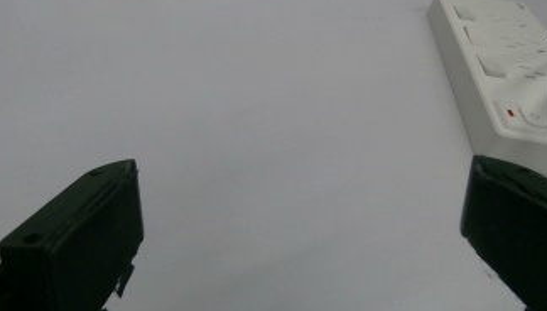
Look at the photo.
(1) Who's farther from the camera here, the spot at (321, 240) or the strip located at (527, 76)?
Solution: The strip located at (527, 76) is the more distant one.
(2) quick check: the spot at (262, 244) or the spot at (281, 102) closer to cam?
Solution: The spot at (262, 244).
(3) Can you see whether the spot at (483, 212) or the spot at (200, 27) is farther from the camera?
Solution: That's the spot at (200, 27).
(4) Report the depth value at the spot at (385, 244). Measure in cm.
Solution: 18.3 centimetres from the camera.
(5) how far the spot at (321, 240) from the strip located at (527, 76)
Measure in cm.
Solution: It's about 20.0 centimetres.
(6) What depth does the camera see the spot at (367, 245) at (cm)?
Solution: Close to 18.1 centimetres.
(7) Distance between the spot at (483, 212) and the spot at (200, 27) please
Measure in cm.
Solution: Straight line: 28.0 centimetres.
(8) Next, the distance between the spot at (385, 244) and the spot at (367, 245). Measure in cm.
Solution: The distance is about 1.0 centimetres.
